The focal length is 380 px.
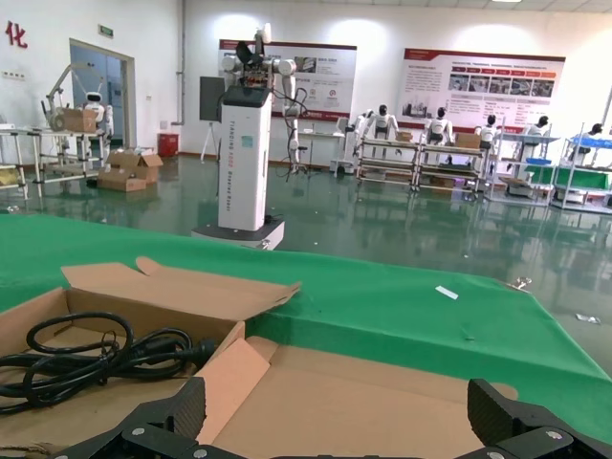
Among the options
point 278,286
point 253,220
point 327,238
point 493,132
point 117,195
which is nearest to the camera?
point 278,286

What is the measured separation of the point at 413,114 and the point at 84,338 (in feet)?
21.416

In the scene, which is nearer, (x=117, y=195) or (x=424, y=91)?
(x=117, y=195)

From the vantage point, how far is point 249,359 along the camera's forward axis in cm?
40.1

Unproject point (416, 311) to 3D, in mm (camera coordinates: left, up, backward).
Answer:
(-171, -125, -591)

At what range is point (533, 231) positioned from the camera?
4137mm

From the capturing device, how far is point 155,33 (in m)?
6.298

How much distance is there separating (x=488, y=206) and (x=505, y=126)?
1.765 metres

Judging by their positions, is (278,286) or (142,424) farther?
(278,286)

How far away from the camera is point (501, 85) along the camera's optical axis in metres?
5.959

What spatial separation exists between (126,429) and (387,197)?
5276 millimetres

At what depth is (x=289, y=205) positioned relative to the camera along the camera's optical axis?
449.3 centimetres

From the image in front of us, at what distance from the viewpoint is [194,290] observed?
591 mm

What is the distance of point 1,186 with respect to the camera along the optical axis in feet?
12.859

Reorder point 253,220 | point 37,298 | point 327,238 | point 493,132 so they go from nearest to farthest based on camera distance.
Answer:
point 37,298
point 253,220
point 327,238
point 493,132

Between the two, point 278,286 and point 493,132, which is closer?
point 278,286

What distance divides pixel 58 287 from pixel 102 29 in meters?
6.409

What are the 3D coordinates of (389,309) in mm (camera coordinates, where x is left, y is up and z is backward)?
(-129, -122, -591)

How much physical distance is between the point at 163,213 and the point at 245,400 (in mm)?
3852

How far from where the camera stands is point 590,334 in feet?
7.065

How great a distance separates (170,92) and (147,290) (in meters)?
7.189

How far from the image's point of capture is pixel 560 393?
42.1 centimetres

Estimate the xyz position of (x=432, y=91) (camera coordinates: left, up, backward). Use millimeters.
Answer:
(-2065, 2330, -6179)
